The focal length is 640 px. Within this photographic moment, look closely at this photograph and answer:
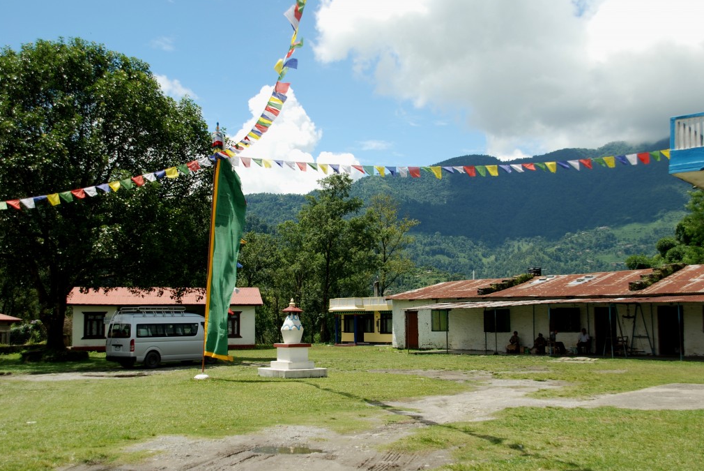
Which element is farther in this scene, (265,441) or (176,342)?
(176,342)

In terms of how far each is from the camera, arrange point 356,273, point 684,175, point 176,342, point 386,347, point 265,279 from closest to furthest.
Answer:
point 684,175 → point 176,342 → point 386,347 → point 356,273 → point 265,279

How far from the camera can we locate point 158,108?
25515 millimetres

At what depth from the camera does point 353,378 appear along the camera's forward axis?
17.0 meters

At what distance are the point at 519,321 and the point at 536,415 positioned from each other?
21.2m

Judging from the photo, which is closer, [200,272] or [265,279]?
[200,272]

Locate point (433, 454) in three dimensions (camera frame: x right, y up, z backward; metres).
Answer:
(0.96, -2.58, -7.58)

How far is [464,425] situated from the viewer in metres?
9.52

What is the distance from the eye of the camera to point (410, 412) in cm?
1089

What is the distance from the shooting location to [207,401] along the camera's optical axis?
40.7ft

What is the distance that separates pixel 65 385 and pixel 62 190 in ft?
26.4

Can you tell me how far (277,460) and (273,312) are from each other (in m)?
61.6

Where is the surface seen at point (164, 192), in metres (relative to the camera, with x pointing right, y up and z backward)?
(-7.41, 1.71, -25.52)

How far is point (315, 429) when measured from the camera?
9.24 metres

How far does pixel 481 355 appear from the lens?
2885 cm

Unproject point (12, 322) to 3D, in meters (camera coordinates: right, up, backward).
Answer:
(-19.84, -5.06, -37.76)

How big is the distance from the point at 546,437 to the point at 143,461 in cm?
511

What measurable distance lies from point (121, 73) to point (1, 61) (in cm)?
408

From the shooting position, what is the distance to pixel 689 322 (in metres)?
25.2

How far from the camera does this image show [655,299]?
24.2 meters

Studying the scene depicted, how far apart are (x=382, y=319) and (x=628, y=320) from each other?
74.0ft

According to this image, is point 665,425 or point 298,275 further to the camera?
point 298,275

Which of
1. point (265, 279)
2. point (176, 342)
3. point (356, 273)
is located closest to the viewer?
point (176, 342)
